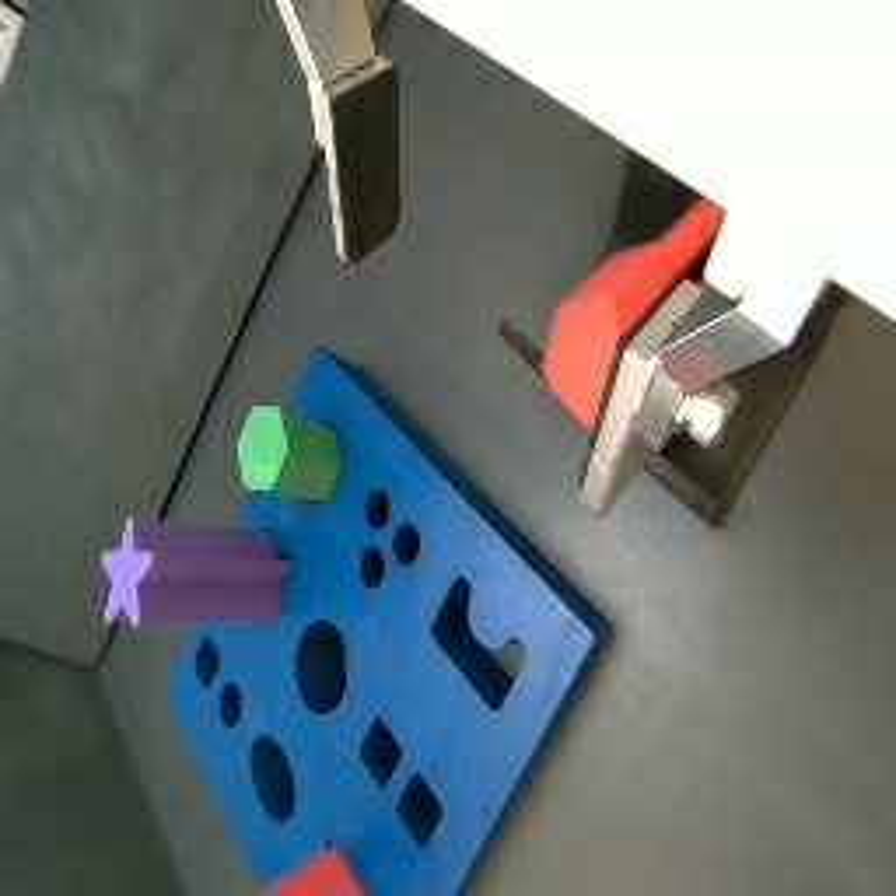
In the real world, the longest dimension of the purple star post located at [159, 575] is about 0.103 meters.
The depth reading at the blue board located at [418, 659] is 0.310 meters.
